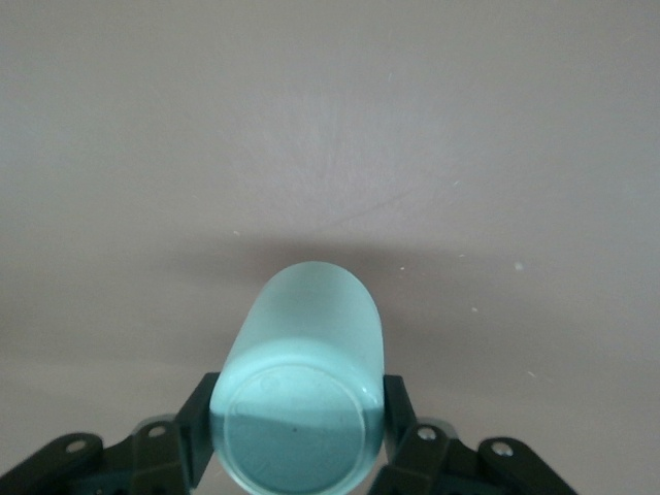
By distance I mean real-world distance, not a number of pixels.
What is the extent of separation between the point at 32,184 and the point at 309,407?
27.2 centimetres

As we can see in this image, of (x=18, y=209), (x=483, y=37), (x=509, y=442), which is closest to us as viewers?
(x=509, y=442)

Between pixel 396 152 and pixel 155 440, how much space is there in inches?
8.57

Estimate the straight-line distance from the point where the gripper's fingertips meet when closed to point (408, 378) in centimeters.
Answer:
14.3

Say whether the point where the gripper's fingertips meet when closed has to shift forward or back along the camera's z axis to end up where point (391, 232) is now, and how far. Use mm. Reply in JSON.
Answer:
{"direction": "forward", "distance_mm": 110}

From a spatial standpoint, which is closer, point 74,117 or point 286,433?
point 286,433

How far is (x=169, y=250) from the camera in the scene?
0.916 ft

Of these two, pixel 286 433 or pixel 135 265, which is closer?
pixel 286 433

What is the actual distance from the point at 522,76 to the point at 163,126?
0.241m

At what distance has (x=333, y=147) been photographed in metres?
0.268

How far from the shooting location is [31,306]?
28.7 cm

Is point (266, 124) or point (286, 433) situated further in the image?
point (266, 124)

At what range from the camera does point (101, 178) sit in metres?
0.274

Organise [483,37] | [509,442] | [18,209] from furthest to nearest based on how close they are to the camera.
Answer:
[18,209] → [483,37] → [509,442]

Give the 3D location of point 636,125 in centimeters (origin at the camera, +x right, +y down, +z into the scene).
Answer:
(20.1, -8.2, 26.1)

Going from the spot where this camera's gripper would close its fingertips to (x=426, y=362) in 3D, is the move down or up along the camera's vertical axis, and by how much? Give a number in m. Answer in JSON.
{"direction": "down", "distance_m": 0.021}

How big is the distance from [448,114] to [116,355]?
28.9 cm

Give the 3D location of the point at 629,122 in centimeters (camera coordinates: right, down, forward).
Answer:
(19.6, -8.4, 26.1)

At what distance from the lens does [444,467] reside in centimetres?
10.4

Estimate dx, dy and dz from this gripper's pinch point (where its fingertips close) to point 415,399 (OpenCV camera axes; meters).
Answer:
(0.070, 0.049, 0.124)

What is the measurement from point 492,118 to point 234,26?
18.0 cm

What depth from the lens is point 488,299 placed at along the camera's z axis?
27.8 cm

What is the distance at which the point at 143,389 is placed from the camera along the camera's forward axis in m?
0.292

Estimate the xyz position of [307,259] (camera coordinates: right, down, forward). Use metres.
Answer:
(-0.017, 0.007, 0.278)

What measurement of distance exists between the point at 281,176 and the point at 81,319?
17.8 cm

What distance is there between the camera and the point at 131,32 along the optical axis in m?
0.262

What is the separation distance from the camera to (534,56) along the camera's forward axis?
25.8cm
